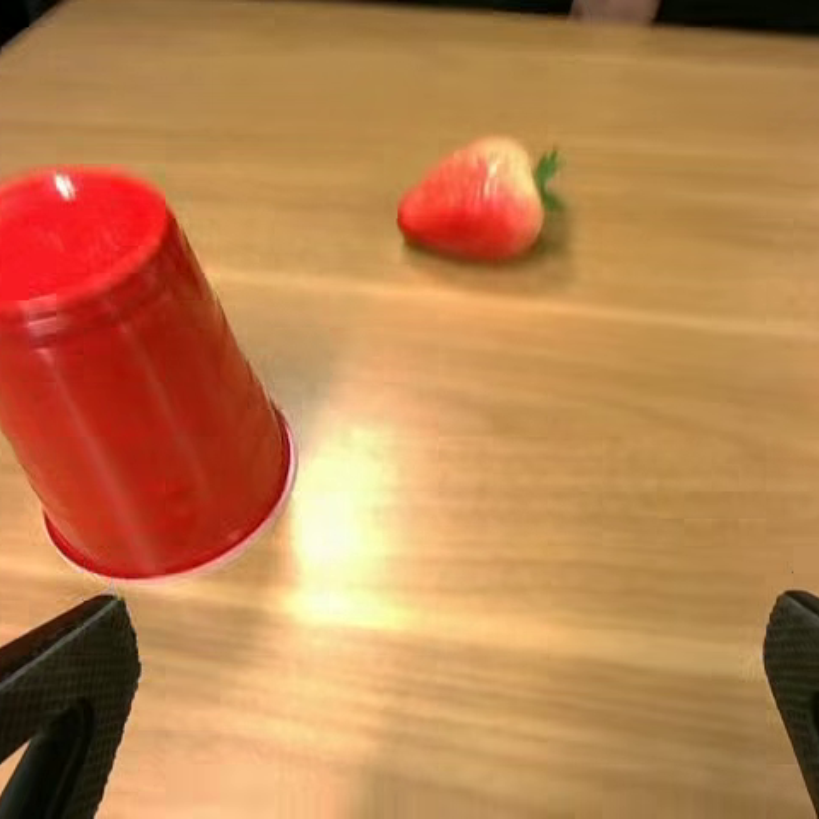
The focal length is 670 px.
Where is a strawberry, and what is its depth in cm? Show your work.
Pixel: (482, 200)
Opposite edges: (422, 181), (544, 215)
Apparent size = √((544 - 422)² + (215 - 181)²) = 127 px
Real size ≈ 6.3 cm
Distance = focal length · real size / apparent size = 670 · 6.3 / 127 = 33.2 cm
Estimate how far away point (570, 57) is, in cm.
50.0
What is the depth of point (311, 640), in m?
0.219
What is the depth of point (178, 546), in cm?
22.5
